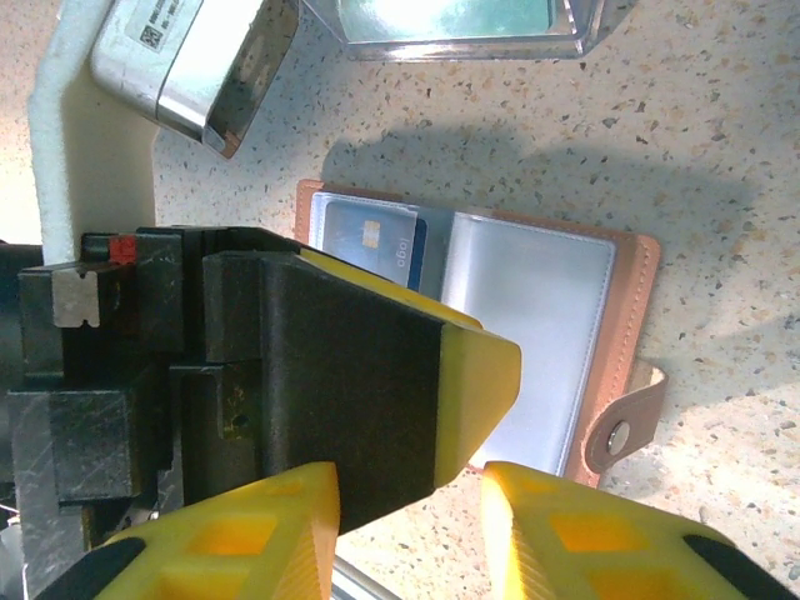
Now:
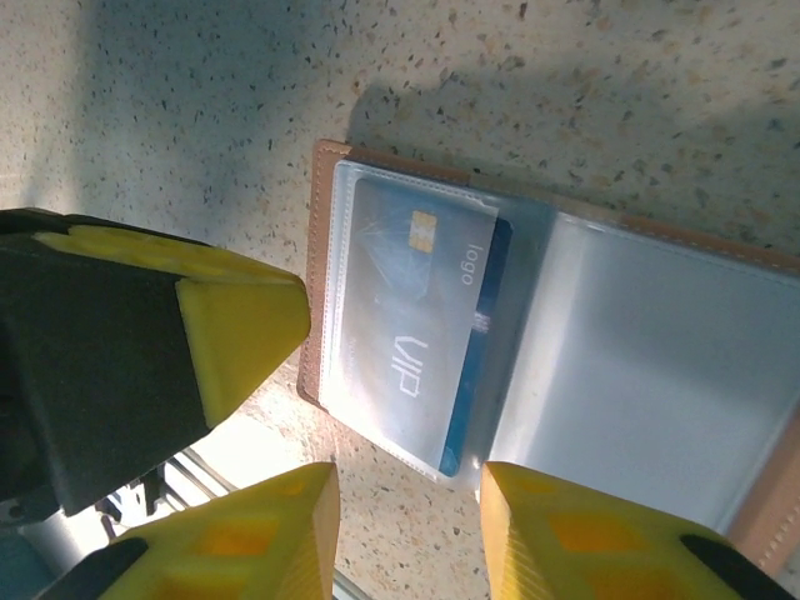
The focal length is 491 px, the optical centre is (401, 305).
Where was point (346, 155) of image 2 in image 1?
[320, 189]
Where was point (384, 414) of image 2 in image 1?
hidden
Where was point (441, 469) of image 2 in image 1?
hidden
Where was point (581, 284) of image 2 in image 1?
[471, 257]
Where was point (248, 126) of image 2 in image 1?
[250, 176]
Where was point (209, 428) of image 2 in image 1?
moved
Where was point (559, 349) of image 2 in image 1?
[462, 304]
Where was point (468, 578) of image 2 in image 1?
[419, 516]
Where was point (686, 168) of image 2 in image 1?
[528, 180]
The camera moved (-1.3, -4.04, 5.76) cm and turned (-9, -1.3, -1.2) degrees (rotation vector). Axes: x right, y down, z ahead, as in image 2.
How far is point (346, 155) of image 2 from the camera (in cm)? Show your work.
In image 1: (320, 189)
Lens distortion: small
With the camera's turn undone = (320, 189) rotated by (9, 1.3, 1.2) degrees = (331, 103)
Parallax in y = 103 - 155 = -52 px
Pixels from centre = 103 - 305 = -202 px
Depth = (focal length · move down - pixels from centre · move ahead) / parallax = (491 · (-4.04) - (-202) · 5.76) / (-52) = (-1983.64 - (-1163.52)) / (-52) = -820.12 / (-52) = 15.8 cm
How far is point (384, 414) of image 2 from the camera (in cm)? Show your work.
In image 1: hidden, so can't triangulate
Estimated depth ≈ 17.1 cm
